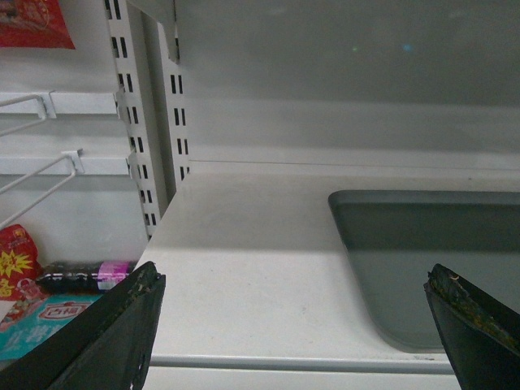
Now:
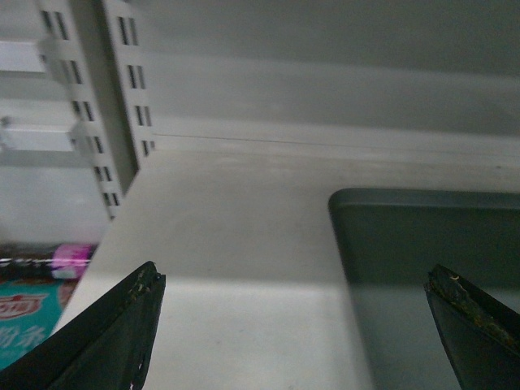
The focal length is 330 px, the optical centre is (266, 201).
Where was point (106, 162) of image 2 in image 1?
[150, 187]
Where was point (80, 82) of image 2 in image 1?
[137, 122]
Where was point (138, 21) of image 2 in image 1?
[184, 77]
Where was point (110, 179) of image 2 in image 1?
[151, 201]
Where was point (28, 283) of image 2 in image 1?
[76, 294]
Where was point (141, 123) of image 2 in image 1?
[181, 152]
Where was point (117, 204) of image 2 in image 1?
[154, 223]
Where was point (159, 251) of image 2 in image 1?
[198, 235]
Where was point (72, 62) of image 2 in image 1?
[133, 108]
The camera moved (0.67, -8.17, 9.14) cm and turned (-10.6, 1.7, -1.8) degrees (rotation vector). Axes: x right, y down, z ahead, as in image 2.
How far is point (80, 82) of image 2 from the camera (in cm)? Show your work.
Match in image 1: (137, 122)
Lens distortion: small
Without the rotation = (137, 122) rotated by (10.6, -1.7, 1.8) degrees = (120, 48)
Shift in x = 120 − 80 = 40 px
Pixels from centre = 120 − 266 = -146 px
Depth = (focal length × move right − pixels from centre × move ahead) ÷ shift = (330 × 0.67 − (-146) × 9.14) ÷ 40 = (221.1 − (-1334.44)) ÷ 40 = 1555.54 ÷ 40 = 38.9 cm
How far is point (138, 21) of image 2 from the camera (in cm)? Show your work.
Match in image 1: (184, 77)
Lens distortion: small
Without the rotation = (184, 77) rotated by (10.6, -1.7, 1.8) degrees = (170, -3)
Shift in x = 170 − 138 = 32 px
Pixels from centre = 170 − 266 = -96 px
Depth = (focal length × move right − pixels from centre × move ahead) ÷ shift = (330 × 0.67 − (-96) × 9.14) ÷ 32 = (221.1 − (-877.44)) ÷ 32 = 1098.54 ÷ 32 = 34.3 cm
